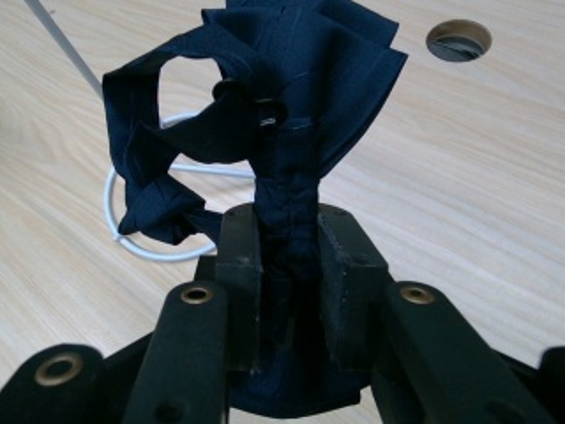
Which one is closer up, the spot at pixel (331, 310) or the spot at pixel (523, 188)?
[A] the spot at pixel (523, 188)
[B] the spot at pixel (331, 310)
[B]

How much distance separates the camera from the spot at pixel (108, 158)?
[A] 47.5 cm
[B] 32.9 cm
[B]

What distance is there between the spot at pixel (368, 297) and the spot at pixel (331, 310), in cm?
1.0 cm.

Estimate the camera's range to the spot at pixel (368, 297).
[A] 11.0 cm
[B] 15.6 cm
[C] 5.5 cm
[D] 7.8 cm
[D]

If I'm looking through this camera, how far away is the spot at pixel (242, 318)?
[A] 5.0 cm
[B] 11.8 cm
[C] 7.7 cm
[C]

